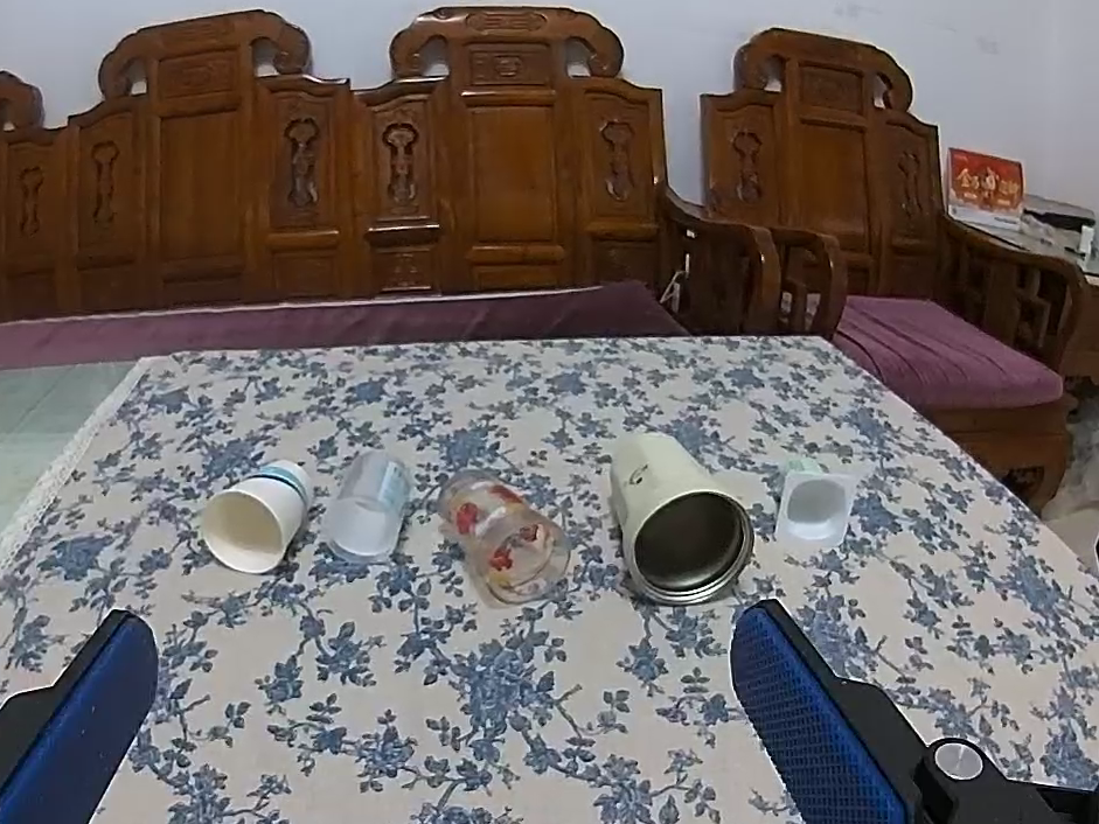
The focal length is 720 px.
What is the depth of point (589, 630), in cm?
46.1
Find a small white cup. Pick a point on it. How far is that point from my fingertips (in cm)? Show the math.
Where the fingertips would meet: pixel (445, 597), depth ≈ 13.1 cm
Small white cup: pixel (249, 525), depth ≈ 51.5 cm
Forward = object depth - fingertip depth = 51.5 - 13.1 = 38.4 cm
Right of the fingertips ≈ -14.6 cm
Down from the fingertips ≈ 5.0 cm
Distance = √(forward² + right² + down²) = √(38.4² + (-14.6)² + 5.0²) = 41.4 cm
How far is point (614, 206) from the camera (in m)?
1.529
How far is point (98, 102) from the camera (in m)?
1.482
